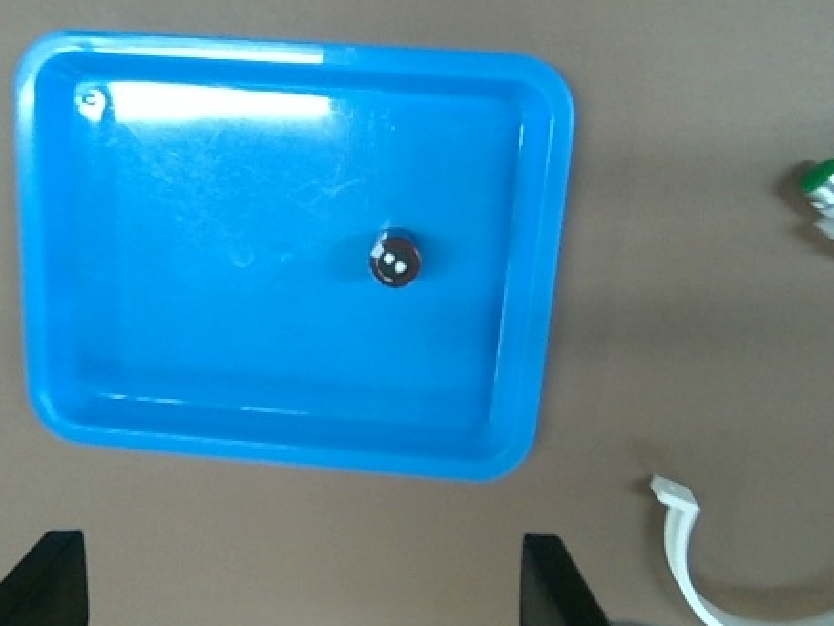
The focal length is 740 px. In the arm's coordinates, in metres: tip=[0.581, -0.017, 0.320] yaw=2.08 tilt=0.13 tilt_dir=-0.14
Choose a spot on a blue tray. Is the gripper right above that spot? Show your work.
Blue tray: at (287, 346)
Where the gripper would land: (373, 295)
Error right in the image ≈ -0.058 m
Error up in the image ≈ -0.035 m
Image right, in the arm's axes = (cos(yaw), sin(yaw)) = (cos(2.08), sin(2.08)) = (-0.487, 0.873)
Image up, in the arm's axes = (-sin(yaw), cos(yaw)) = (-0.873, -0.487)
Move = error right × image right + error up × image up = -0.058 × (-0.487, 0.873) + (-0.035) × (-0.873, -0.487) = (0.059, -0.034) m
Target = tip + move = (0.581, -0.017) + (0.059, -0.034) = (0.640, -0.051) m
Length of the move = √(0.059² + (-0.034)²) = 0.068 m
Lined up (within 0.02 m)? 0.068 ≥ 0.02, so no
